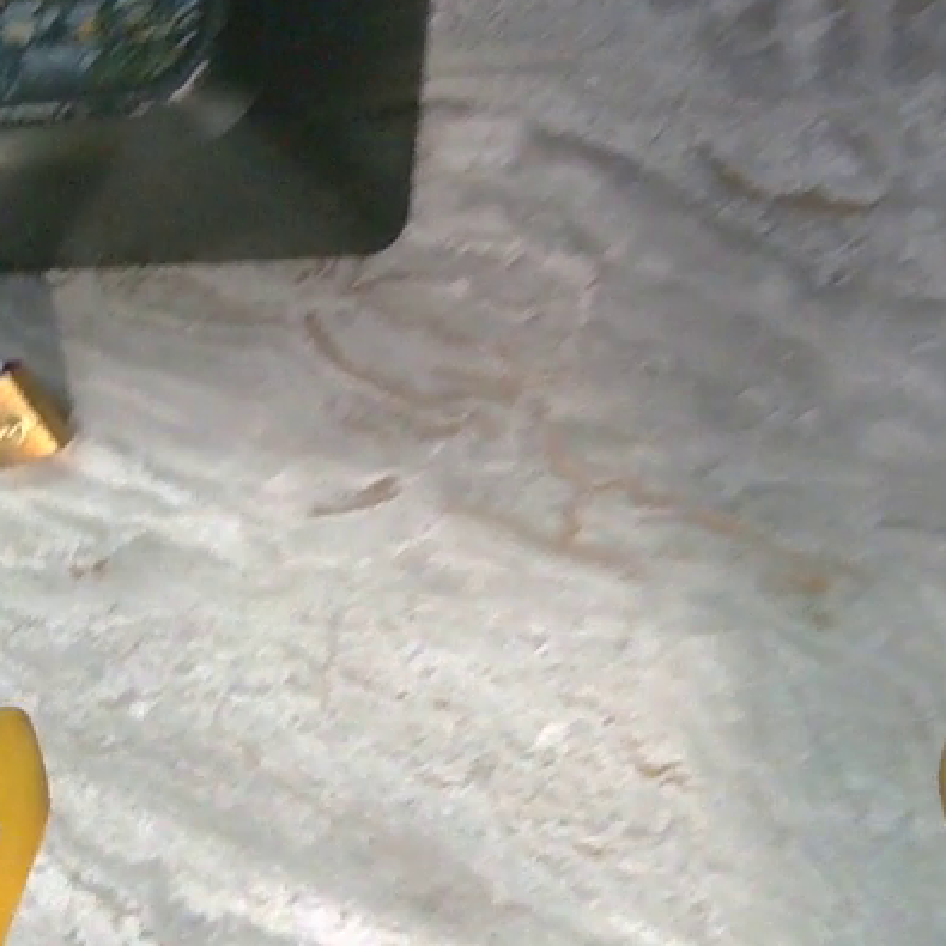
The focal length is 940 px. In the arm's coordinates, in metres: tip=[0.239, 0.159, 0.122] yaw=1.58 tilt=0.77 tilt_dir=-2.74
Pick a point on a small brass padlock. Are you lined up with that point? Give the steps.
Small brass padlock: at (3, 413)
Going straight down, the gripper lands at: (682, 692)
Gap right in the image ≈ -0.165 m
Gap up in the image ≈ 0.071 m
Image right, in the arm's axes = (cos(yaw), sin(yaw)) = (cos(1.58), sin(1.58)) = (-0.009, 1.000)
Image up, in the arm's axes = (-sin(yaw), cos(yaw)) = (-1.000, -0.009)
Move = gap right × image right + gap up × image up = -0.165 × (-0.009, 1.000) + 0.071 × (-1.000, -0.009) = (-0.070, -0.166) m
Goal = tip + move = (0.239, 0.159) + (-0.070, -0.166) = (0.169, -0.007) m
Length of the move = √((-0.070)² + (-0.166)²) = 0.180 m
Lined up (within 0.02 m)? 0.180 ≥ 0.02, so no
